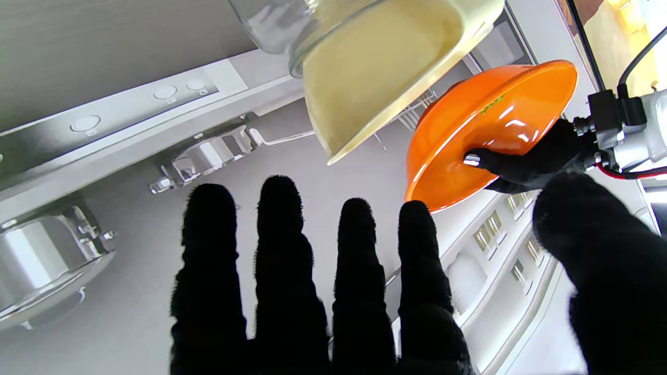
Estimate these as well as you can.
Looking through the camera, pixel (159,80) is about 403 mm away.
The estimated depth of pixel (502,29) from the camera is 896 mm.
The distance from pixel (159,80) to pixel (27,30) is 188 mm.
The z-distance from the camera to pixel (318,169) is 460 mm.
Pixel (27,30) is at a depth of 217 mm.
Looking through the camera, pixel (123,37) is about 282 mm away.
